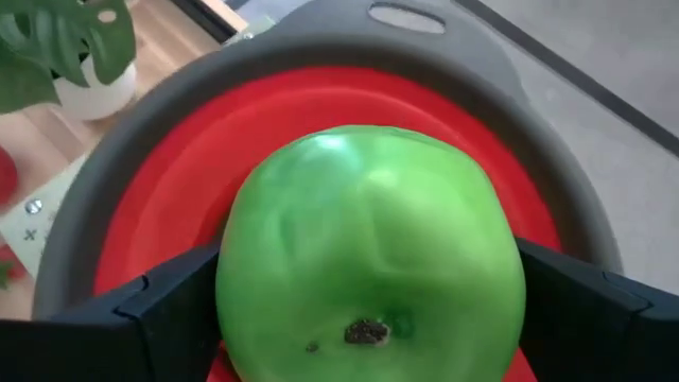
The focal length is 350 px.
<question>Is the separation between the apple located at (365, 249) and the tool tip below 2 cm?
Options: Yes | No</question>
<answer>No</answer>
